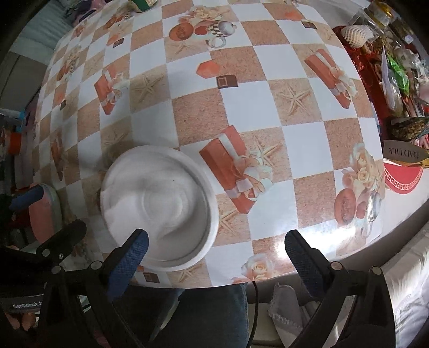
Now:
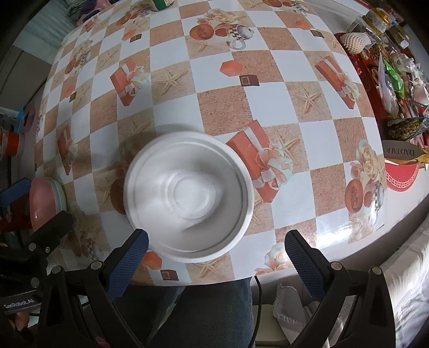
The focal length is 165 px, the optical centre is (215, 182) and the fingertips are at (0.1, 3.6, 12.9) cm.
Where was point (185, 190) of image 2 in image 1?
[160, 199]
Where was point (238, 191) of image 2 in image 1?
[204, 204]
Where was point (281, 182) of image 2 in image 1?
[258, 192]
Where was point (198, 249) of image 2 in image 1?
[169, 259]
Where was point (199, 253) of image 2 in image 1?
[171, 262]
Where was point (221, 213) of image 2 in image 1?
[192, 224]
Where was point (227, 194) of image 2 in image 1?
[198, 205]
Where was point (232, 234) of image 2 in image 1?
[199, 247]
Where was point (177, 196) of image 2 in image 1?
[152, 205]
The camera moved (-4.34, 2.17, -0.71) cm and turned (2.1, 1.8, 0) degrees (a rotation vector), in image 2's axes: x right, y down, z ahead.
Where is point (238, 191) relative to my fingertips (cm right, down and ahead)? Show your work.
Match in image 1: (204, 204)
Lens distortion: small
Without the rotation = (204, 204) rotated by (-2.1, -1.8, 0) degrees = (199, 210)
Disparity in x = 199 - 238 = -39 px
Pixels from centre = 199 - 215 = -16 px
Depth = (focal length * move right - pixels from centre * move ahead) / disparity = (165 * (-4.34) - (-16) * (-0.71)) / (-39) = (-716.1 - 11.36) / (-39) = -727.46 / (-39) = 18.7 cm
Right of the camera = (x - centre x) * depth / focal length = (238 - 215) * 18.7 / 165 = 2.6 cm
Down from the camera = (y - centre y) * depth / focal length = (191 - 182) * 18.7 / 165 = 1.0 cm
From the fingertips = (right, down, depth) - fingertips = (2.6, 1.0, 18.7) - (0.1, 3.6, 12.9) = (2.5, -2.6, 5.8) cm
Is that point where the fingertips would close? no
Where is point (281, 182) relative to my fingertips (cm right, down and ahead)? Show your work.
Match in image 1: (258, 192)
Lens distortion: too large to triangulate
Depth by eye ≈ 22.6 cm
Right of the camera ≈ 9.6 cm
Down from the camera ≈ 0.1 cm
From the fingertips = (right, down, depth) - fingertips = (9.6, 0.1, 22.6) - (0.1, 3.6, 12.9) = (9.5, -3.5, 9.7) cm
Is that point where the fingertips would close? no
